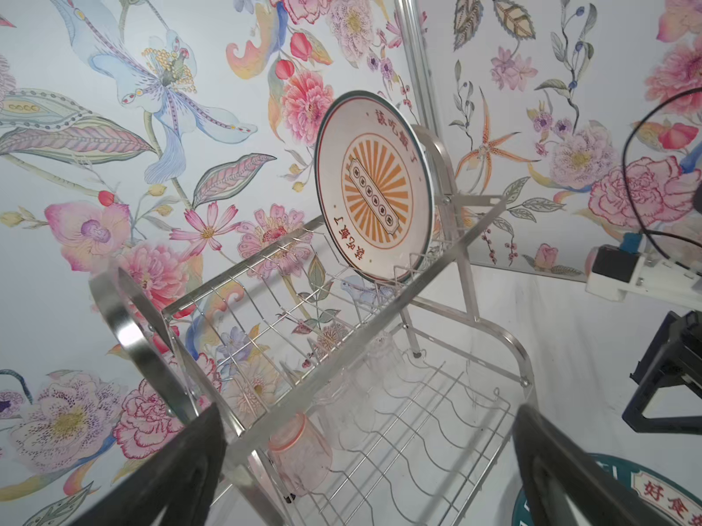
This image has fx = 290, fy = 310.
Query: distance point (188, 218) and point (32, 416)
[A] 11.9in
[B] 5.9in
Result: A
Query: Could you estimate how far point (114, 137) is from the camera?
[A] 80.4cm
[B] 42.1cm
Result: B
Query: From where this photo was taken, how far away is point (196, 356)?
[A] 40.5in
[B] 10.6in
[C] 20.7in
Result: C
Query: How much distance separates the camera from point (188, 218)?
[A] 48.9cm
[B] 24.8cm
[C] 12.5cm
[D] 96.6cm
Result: A
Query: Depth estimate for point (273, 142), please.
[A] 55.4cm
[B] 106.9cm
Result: A
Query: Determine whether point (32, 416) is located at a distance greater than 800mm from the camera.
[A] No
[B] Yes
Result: A
